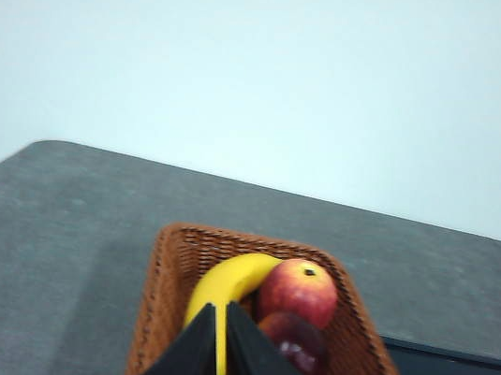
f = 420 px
**Left or right of the gripper: the basket at (163, 306)? Tell me briefly.**
Looks like left.

**How far in front of the tool tip does the basket at (163, 306) sit along the approach axis, ignoring sideways offset? Answer in a sentence.**
That'd be 0.191m.

**Quick sanity check: is the banana at (228, 282) closer than 0.2m to the end effector tips?**
no

